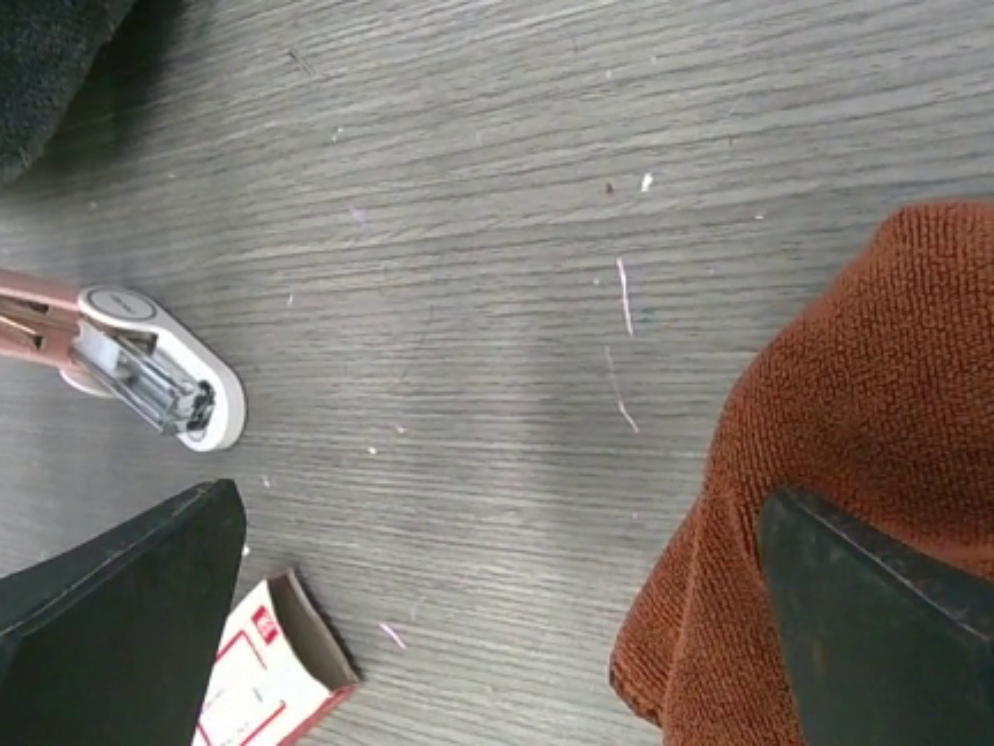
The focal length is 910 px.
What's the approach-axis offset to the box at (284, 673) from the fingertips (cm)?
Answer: 2.1
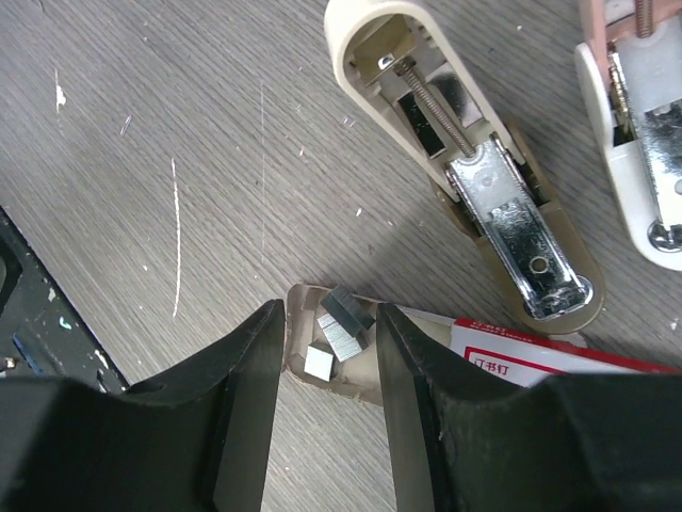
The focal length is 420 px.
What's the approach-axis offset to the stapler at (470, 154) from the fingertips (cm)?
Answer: 1.6
